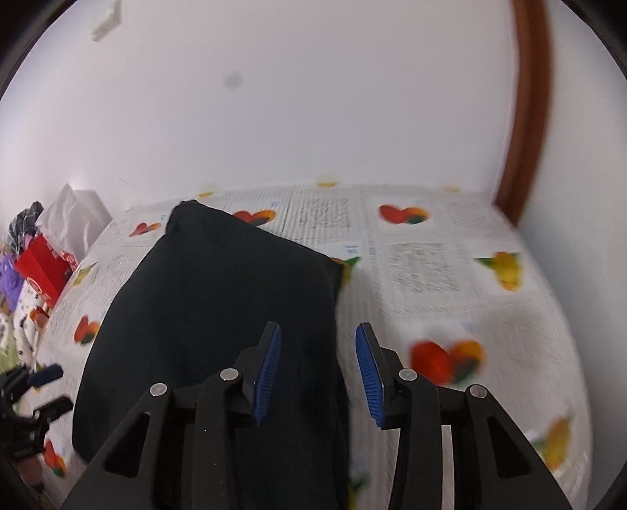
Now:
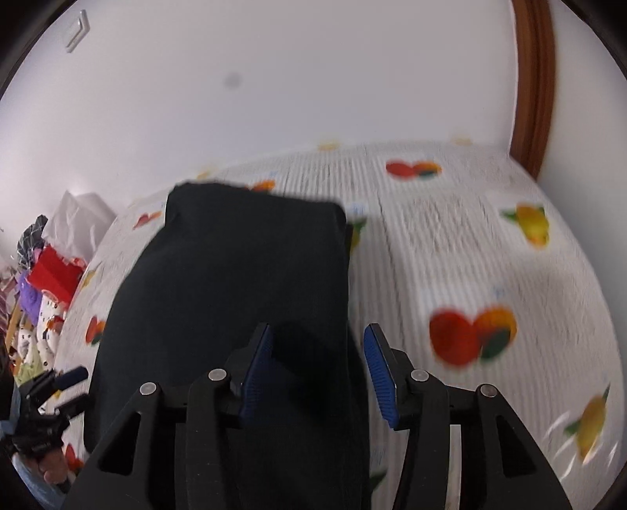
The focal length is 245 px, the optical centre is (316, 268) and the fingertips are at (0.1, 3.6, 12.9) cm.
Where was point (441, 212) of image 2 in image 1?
[425, 255]
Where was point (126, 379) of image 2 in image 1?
[119, 382]
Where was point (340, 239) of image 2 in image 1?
[333, 270]
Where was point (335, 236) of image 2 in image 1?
[329, 267]
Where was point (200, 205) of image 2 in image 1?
[201, 224]
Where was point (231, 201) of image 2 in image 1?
[232, 224]
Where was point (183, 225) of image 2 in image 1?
[184, 240]
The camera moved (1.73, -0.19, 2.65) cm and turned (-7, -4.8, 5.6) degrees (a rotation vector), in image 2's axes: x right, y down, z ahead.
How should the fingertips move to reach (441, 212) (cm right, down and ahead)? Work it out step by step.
In image 1: (425, 255)
Lens distortion: too large to triangulate
Depth by eye ≈ 25.2 cm
Right of the camera ≈ 14.4 cm
Down from the camera ≈ -6.5 cm
From the fingertips = (right, down, depth) - fingertips = (14.4, -6.5, 25.2) - (0.1, 3.6, 12.9) = (14.3, -10.1, 12.3) cm
If I closed now, would that point be between the fingertips? no
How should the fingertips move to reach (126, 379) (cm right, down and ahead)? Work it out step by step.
In image 1: (119, 382)
Lens distortion: too large to triangulate
Depth by eye ≈ 15.6 cm
Right of the camera ≈ -17.4 cm
Down from the camera ≈ 10.1 cm
From the fingertips = (right, down, depth) - fingertips = (-17.4, 10.1, 15.6) - (0.1, 3.6, 12.9) = (-17.5, 6.5, 2.7) cm
If I closed now, would that point be between the fingertips? no
